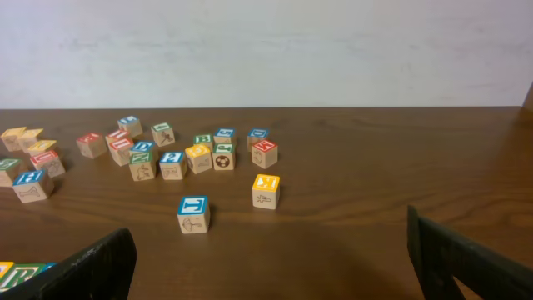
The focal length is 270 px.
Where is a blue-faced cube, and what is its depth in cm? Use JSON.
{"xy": [172, 165], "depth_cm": 38.0}
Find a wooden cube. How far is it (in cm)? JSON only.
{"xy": [193, 209], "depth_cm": 30.1}
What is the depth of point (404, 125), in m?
0.527
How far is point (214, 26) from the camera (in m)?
0.524
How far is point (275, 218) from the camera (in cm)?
32.7
